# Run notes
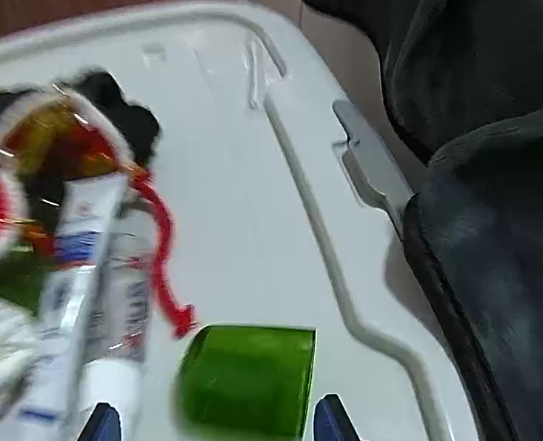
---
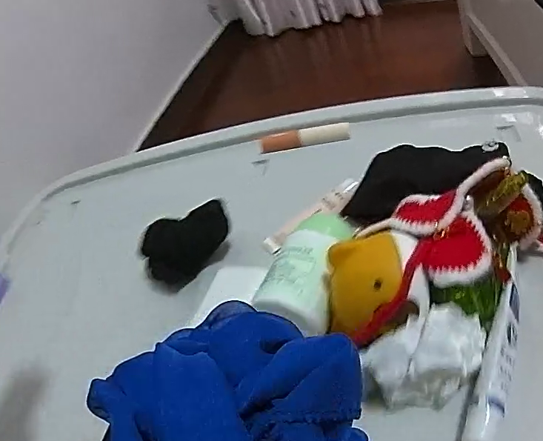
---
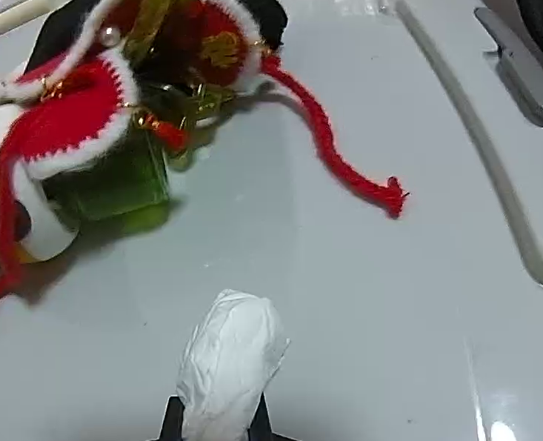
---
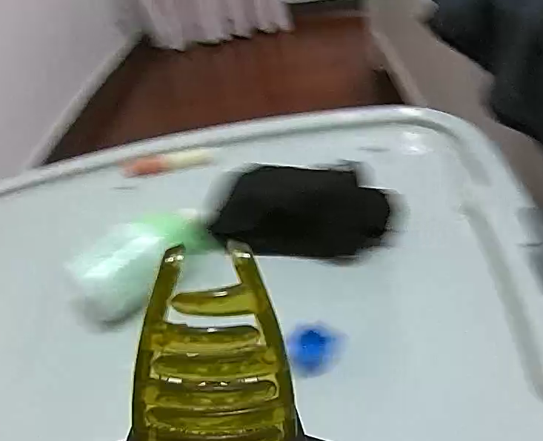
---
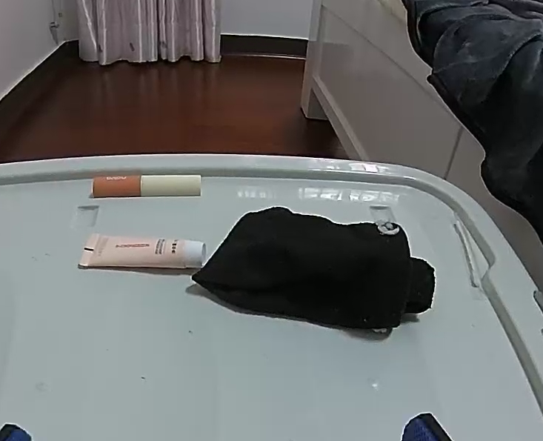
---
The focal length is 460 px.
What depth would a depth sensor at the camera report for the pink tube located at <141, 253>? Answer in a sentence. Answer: The pink tube located at <141, 253> sits about 28.3 centimeters away.
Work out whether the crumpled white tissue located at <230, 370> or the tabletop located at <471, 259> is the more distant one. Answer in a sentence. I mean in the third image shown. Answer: The tabletop is more distant.
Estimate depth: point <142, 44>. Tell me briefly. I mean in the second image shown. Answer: Roughly 130.7 centimeters.
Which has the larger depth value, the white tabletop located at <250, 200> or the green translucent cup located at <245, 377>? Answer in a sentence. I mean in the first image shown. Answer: It's the white tabletop.
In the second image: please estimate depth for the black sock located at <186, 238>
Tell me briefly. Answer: 31.9 centimeters.
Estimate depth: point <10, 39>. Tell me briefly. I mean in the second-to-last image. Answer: About 103.3 centimeters.
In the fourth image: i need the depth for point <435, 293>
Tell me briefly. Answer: Estimated at 26.3 centimeters.
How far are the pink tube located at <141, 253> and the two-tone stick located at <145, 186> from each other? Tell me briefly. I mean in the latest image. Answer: Best guess: 7.0 centimeters.
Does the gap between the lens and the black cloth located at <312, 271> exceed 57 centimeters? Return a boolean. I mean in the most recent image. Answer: false
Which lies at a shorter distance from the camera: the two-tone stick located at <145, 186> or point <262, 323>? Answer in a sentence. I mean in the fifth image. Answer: Point <262, 323> sits closer.
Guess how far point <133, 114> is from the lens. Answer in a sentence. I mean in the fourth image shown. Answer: The camera is 149.4 centimeters from point <133, 114>.
